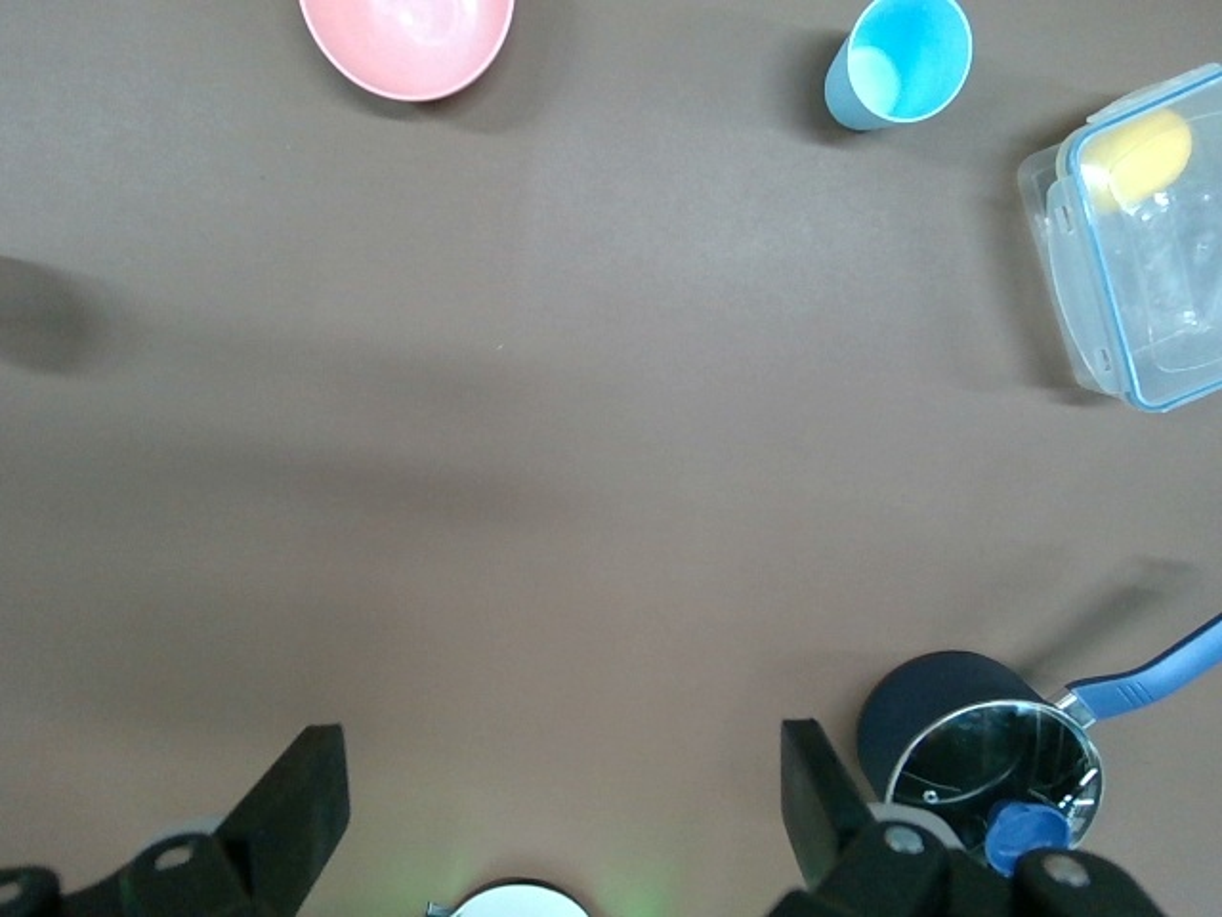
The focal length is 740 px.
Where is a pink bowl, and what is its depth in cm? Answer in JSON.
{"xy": [405, 48], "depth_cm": 50.2}
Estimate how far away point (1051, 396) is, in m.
0.582
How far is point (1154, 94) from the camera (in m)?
0.472
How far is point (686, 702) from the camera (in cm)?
64.0
